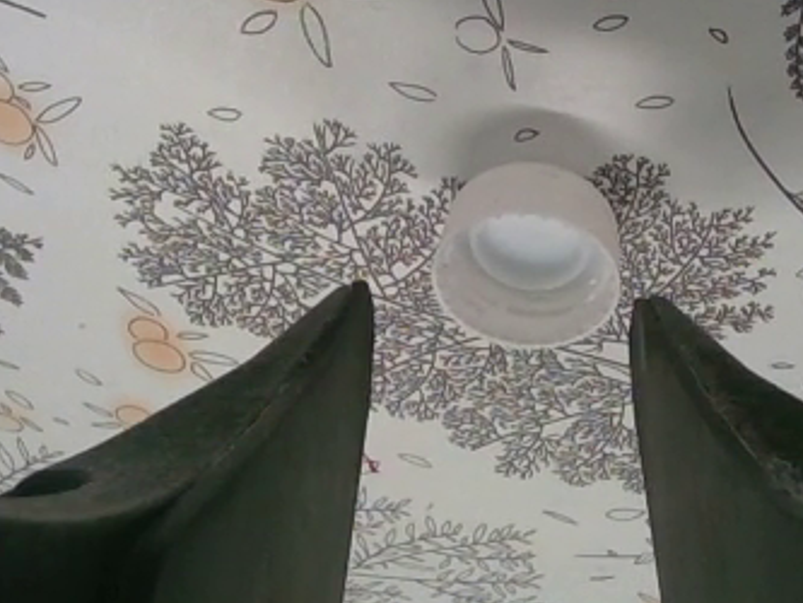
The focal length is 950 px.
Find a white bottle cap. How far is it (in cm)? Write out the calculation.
Pixel: (524, 268)
Edge pixels: (526, 162), (526, 346)
Apparent size = 346 − 162 = 184 px
Actual size ≈ 3.2 cm
Distance = focal length × actual size ÷ apparent size = 950 × 3.2 ÷ 184 = 16.5 cm
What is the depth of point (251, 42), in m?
0.150
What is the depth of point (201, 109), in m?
0.159
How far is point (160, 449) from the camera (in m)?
0.083
